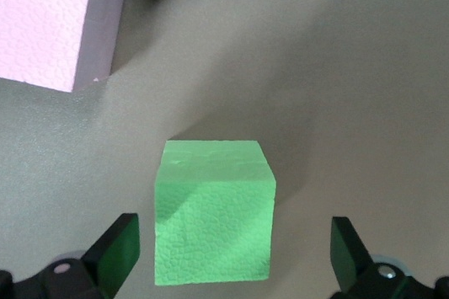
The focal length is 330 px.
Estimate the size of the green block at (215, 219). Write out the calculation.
Real span ≈ 8.1 cm
Edges: (215, 141), (215, 282)
Apparent span = 282 - 141 = 141 px
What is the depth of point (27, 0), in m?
0.13
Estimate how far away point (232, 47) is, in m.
0.21
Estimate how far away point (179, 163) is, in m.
0.17
